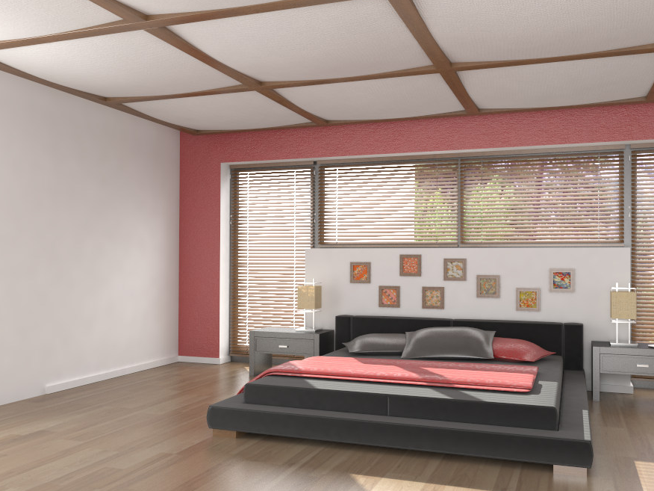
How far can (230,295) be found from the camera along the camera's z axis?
710 cm

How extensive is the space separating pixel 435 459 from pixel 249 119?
346 centimetres

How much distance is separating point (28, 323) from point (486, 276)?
3.81m

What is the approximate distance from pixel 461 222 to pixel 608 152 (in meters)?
1.40

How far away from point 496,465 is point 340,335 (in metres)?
2.78

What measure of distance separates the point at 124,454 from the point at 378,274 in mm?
3157

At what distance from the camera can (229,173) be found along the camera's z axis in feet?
23.4

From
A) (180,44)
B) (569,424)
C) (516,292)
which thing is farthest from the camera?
(516,292)

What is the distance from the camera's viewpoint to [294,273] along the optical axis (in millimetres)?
6880

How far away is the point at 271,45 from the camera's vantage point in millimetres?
3890

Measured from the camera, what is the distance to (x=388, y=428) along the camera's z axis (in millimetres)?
3627

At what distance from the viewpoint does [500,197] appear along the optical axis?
6.10 m

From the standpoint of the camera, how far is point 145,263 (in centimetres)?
654

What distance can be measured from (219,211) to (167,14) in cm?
351

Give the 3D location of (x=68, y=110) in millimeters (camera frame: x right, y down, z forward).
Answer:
(-2165, -1130, 5553)

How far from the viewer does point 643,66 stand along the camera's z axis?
14.4ft

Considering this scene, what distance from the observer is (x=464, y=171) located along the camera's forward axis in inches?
245

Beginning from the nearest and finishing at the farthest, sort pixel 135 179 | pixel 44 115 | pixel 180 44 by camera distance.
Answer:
1. pixel 180 44
2. pixel 44 115
3. pixel 135 179

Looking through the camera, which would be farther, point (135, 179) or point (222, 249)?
point (222, 249)

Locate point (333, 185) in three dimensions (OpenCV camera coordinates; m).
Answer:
(0.06, -0.61, 6.75)

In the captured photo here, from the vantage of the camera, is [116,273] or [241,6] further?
[116,273]

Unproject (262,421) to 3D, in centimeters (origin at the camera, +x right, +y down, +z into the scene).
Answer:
(-38, 103, 389)

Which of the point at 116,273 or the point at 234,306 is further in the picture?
the point at 234,306
